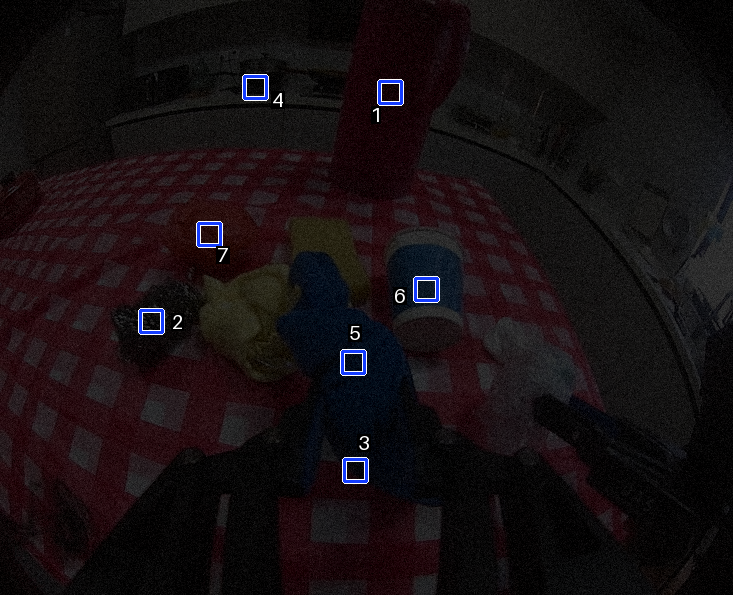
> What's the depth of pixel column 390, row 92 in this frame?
~255mm
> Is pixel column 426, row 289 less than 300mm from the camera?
yes
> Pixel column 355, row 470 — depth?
~106mm
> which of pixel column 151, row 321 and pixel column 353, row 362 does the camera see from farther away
pixel column 151, row 321
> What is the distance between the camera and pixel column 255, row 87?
~1189mm
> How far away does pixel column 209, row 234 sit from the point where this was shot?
~193mm
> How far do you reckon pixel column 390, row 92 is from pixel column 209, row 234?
~260mm
